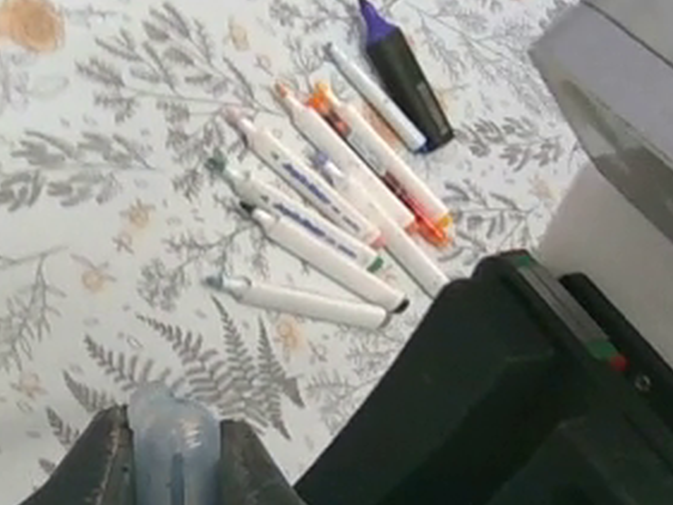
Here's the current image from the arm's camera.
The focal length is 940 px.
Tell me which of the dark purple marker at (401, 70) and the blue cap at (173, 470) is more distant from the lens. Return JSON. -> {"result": "dark purple marker"}
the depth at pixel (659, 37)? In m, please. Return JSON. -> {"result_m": 0.133}
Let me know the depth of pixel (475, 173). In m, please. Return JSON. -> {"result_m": 0.604}
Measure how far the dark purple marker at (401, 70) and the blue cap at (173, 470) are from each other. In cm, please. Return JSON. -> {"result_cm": 46.2}
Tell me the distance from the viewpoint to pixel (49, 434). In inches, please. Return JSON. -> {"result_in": 14.5}
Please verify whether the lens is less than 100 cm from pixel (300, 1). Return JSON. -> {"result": true}
